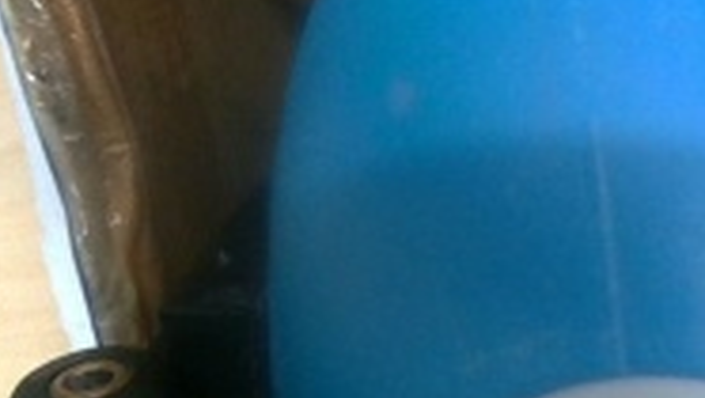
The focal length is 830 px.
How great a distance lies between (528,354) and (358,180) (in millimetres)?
21

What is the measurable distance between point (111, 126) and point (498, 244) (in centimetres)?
4.0

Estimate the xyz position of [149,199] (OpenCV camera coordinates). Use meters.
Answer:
(-0.020, 0.000, 0.088)

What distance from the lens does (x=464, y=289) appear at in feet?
0.220

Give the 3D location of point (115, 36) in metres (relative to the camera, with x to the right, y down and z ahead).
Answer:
(-0.022, -0.016, 0.084)

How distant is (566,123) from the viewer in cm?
6.6

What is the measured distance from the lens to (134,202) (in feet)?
0.280

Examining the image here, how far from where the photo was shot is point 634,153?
65 mm

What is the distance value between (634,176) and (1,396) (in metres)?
0.316

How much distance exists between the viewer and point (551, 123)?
0.219ft

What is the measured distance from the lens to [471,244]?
6.7 cm

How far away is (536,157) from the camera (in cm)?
6.6

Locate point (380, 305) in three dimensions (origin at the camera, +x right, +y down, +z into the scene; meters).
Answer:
(0.003, 0.009, 0.070)

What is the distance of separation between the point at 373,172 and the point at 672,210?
25 millimetres

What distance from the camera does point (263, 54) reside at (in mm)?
102

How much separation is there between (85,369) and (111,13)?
1.33 inches

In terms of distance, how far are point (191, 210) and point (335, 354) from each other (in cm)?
2.1

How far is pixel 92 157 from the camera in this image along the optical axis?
82 millimetres
